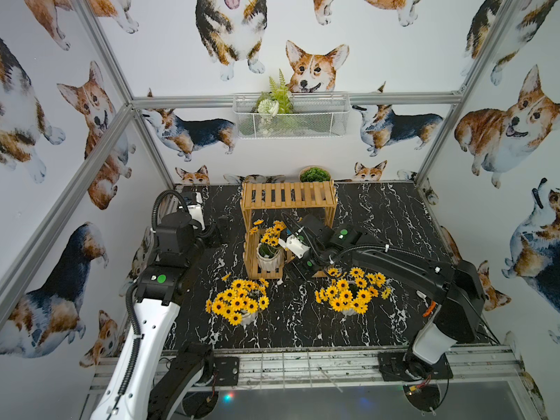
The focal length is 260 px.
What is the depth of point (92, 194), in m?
0.754
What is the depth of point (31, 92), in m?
0.575
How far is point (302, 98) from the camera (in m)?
0.926
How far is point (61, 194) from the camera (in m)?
0.641
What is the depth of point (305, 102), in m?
0.930
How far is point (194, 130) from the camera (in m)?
1.051
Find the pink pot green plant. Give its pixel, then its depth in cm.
(310, 173), 111.1 cm
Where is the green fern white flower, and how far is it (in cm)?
(274, 102), 82.8 cm
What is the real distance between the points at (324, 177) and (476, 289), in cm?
72.1
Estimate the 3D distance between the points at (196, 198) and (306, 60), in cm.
60.1
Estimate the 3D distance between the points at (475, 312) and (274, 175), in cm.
95.9
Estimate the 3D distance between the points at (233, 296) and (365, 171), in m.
0.845
